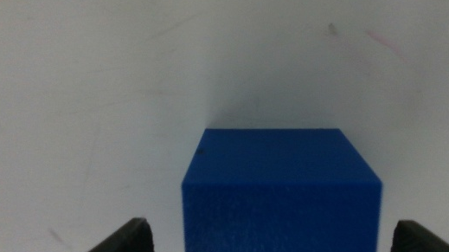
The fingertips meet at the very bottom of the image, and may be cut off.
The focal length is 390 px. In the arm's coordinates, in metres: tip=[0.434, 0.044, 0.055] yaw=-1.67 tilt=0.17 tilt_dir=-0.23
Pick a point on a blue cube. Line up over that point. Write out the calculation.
Blue cube: at (279, 203)
Spot straight below the gripper: (270, 251)
Error right in the picture ~ 0.001 m
Error up in the picture ~ 0.021 m
Picture right, in the arm's axes = (cos(yaw), sin(yaw)) = (cos(-1.67), sin(-1.67)) = (-0.099, -0.995)
Picture up, in the arm's axes = (-sin(yaw), cos(yaw)) = (0.995, -0.099)
Move = error right * picture right + error up * picture up = 0.001 * (-0.099, -0.995) + 0.021 * (0.995, -0.099) = (0.021, -0.003) m
Goal = tip + move = (0.434, 0.044) + (0.021, -0.003) = (0.455, 0.041) m
Distance to move = sqrt(0.021**2 + (-0.003)**2) = 0.021 m
Lined up before moving (within 0.02 m)? 0.021 >= 0.02, so no
